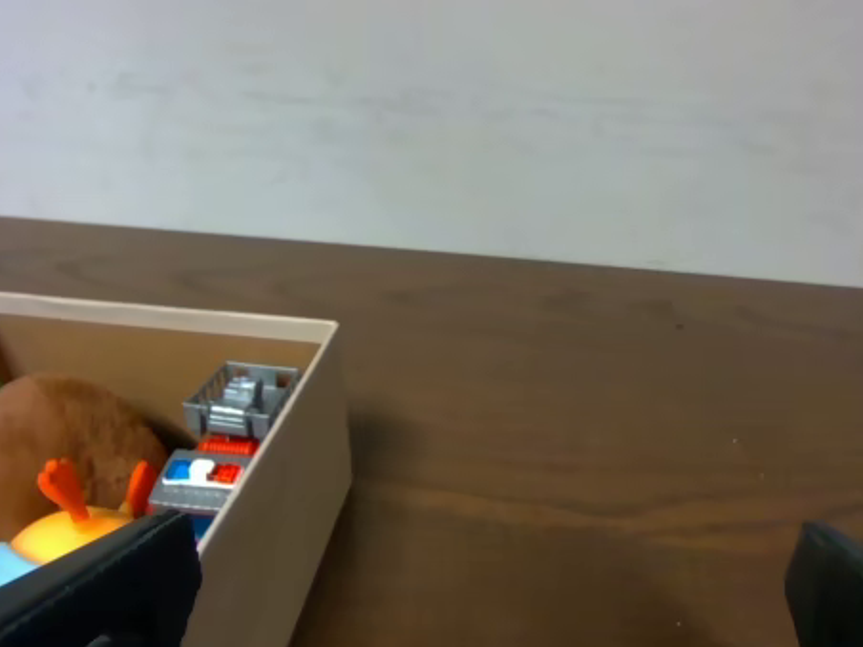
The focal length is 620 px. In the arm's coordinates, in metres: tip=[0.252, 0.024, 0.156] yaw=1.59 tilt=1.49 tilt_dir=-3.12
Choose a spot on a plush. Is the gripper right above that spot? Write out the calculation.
Plush: at (54, 417)
Going straight down, the gripper lands: below the image
Offset right in the image ≈ -0.171 m
Offset up in the image ≈ 0.131 m
Image right, in the arm's axes = (cos(yaw), sin(yaw)) = (cos(1.59), sin(1.59)) = (-0.019, 1.000)
Image up, in the arm's axes = (-sin(yaw), cos(yaw)) = (-1.000, -0.019)
Move = offset right × image right + offset up × image up = -0.171 × (-0.019, 1.000) + 0.131 × (-1.000, -0.019) = (-0.128, -0.173) m
Target = tip + move = (0.252, 0.024) + (-0.128, -0.173) = (0.124, -0.149) m
Length of the move = √((-0.128)² + (-0.173)²) = 0.215 m
Lined up (within 0.02 m)? 0.215 ≥ 0.02, so no
